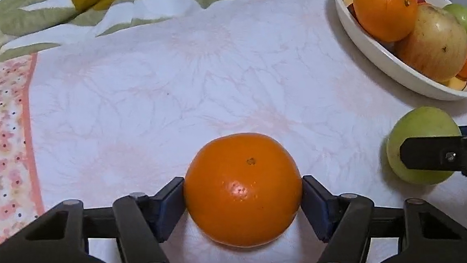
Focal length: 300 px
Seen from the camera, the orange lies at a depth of 124mm.
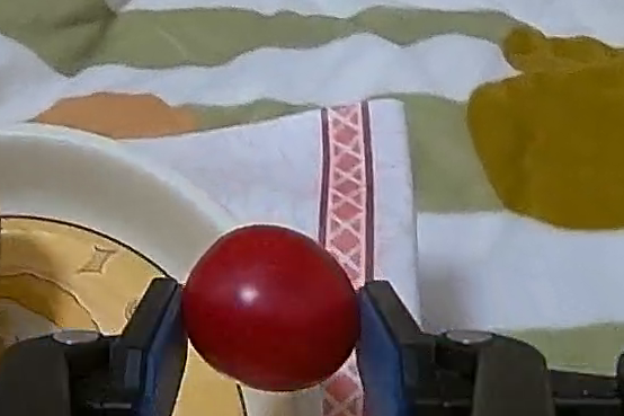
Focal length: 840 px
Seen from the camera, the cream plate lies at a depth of 259mm.
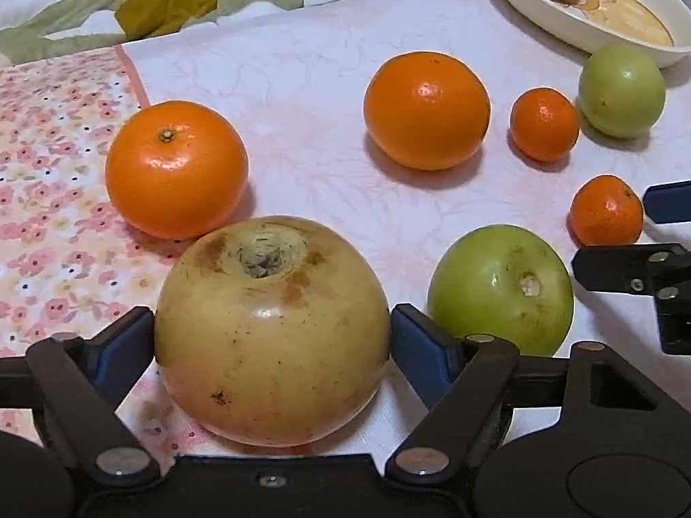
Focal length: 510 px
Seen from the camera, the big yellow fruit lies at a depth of 118mm.
